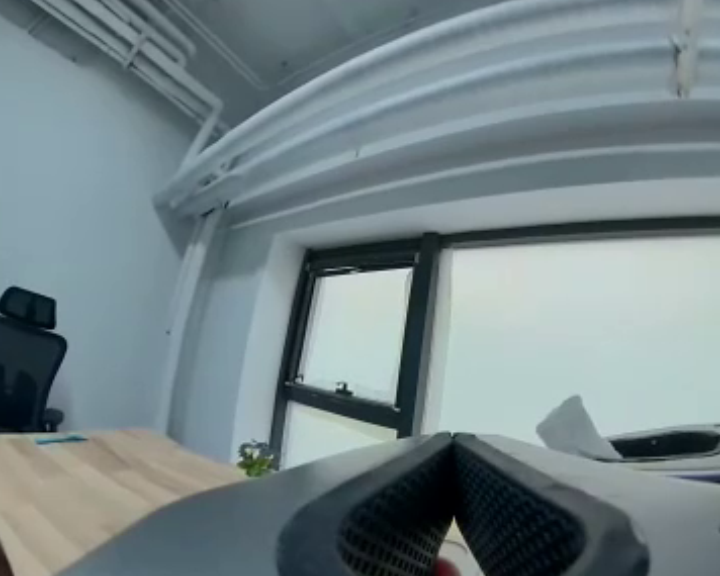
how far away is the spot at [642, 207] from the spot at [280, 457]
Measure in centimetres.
225 cm
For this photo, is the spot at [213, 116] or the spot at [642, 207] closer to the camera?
the spot at [642, 207]
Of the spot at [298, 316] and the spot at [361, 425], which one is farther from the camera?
the spot at [298, 316]
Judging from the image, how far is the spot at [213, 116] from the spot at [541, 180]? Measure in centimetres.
237 cm
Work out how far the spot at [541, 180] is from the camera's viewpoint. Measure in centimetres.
93 cm
